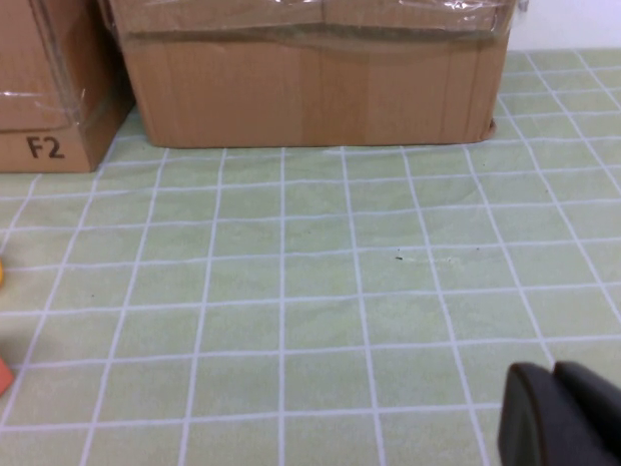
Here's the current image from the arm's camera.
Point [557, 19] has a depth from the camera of 600 mm.
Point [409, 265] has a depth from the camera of 389 mm.
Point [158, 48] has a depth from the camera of 438 mm.
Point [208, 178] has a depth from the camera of 469 mm.
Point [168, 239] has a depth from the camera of 418 mm.
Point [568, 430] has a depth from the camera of 89 mm.
